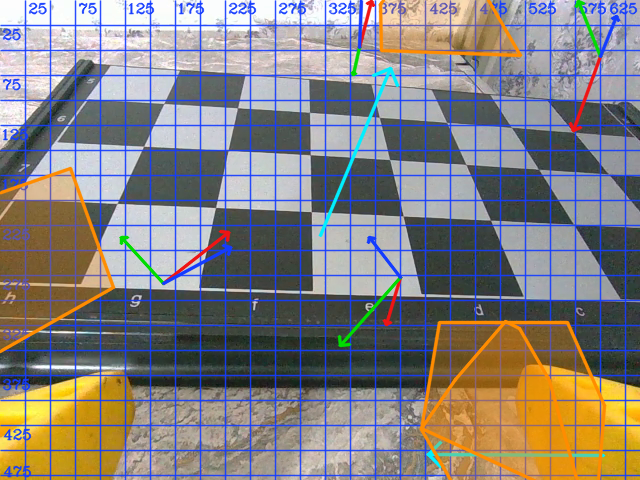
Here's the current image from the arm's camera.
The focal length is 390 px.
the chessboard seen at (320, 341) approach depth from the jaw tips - 4.1 cm
